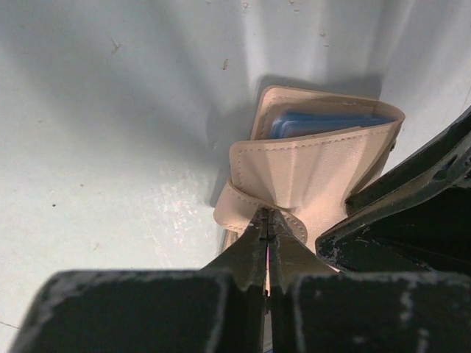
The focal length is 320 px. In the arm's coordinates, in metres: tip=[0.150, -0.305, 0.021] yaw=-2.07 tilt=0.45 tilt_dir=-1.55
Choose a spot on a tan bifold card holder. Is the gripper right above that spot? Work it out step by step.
Tan bifold card holder: at (296, 174)
Spot straight below the gripper: (257, 197)
Error right in the picture ≈ 0.014 m
Error up in the picture ≈ 0.021 m
Picture right, in the arm's axes = (cos(yaw), sin(yaw)) = (cos(-2.07), sin(-2.07)) = (-0.479, -0.878)
Picture up, in the arm's axes = (-sin(yaw), cos(yaw)) = (0.878, -0.479)
Move = error right × picture right + error up × picture up = 0.014 × (-0.479, -0.878) + 0.021 × (0.878, -0.479) = (0.012, -0.022) m
Goal = tip + move = (0.150, -0.305) + (0.012, -0.022) = (0.162, -0.327) m
Distance to move = √(0.012² + (-0.022)²) = 0.025 m
Lined up (within 0.02 m)? 0.025 ≥ 0.02, so no
